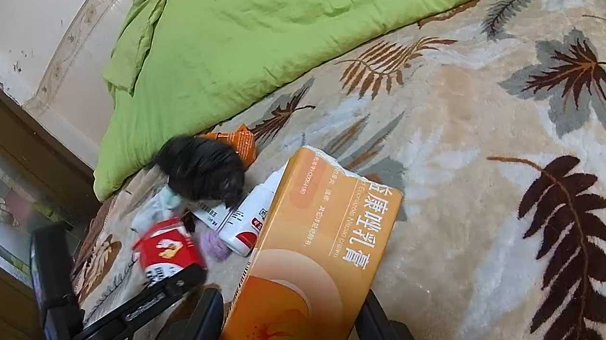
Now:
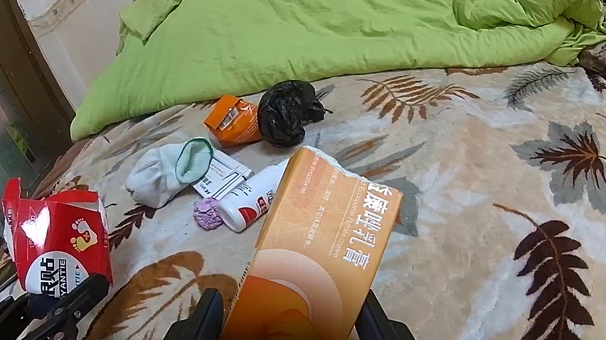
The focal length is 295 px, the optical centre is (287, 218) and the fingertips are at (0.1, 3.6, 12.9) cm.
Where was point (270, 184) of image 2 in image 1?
[261, 204]
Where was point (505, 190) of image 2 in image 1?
[498, 136]
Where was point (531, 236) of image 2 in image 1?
[536, 184]
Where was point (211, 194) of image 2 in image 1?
[218, 225]
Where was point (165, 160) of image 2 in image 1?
[162, 198]
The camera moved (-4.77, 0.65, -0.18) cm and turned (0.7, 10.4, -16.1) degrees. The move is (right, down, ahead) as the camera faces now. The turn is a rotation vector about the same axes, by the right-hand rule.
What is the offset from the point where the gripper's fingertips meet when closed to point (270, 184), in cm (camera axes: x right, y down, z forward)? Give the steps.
Match in image 1: (261, 204)
Lens distortion: small
With the camera's turn undone = (261, 204) rotated by (-0.7, -10.4, 16.1) degrees = (211, 193)
Disparity in x = 211 − 270 = -59 px
Pixels from centre = 211 − 287 = -76 px
Depth = (focal length × move right − pixels from centre × move ahead) ÷ disparity = (295 × (-4.77) − (-76) × (-0.18)) ÷ (-59) = (-1407.15 − 13.68) ÷ (-59) = -1420.83 ÷ (-59) = 24.1 cm
Right of the camera = (x − centre x) × depth ÷ focal length = (270 − 287) × 24.1 ÷ 295 = -1.4 cm
Down from the camera = (y − centre y) × depth ÷ focal length = (184 − 218) × 24.1 ÷ 295 = -2.8 cm
From the fingertips = (right, down, depth) − fingertips = (-1.4, -2.8, 24.1) − (0.1, 3.6, 12.9) = (-1.5, -6.4, 11.2) cm
Between the fingers? no
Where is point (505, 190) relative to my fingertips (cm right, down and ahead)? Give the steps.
Match in image 1: (498, 136)
Lens distortion: too large to triangulate
Depth ≈ 18.3 cm
Right of the camera ≈ 17.0 cm
Down from the camera ≈ -2.2 cm
From the fingertips = (right, down, depth) − fingertips = (17.0, -2.2, 18.3) − (0.1, 3.6, 12.9) = (16.9, -5.8, 5.4) cm
Between the fingers? no
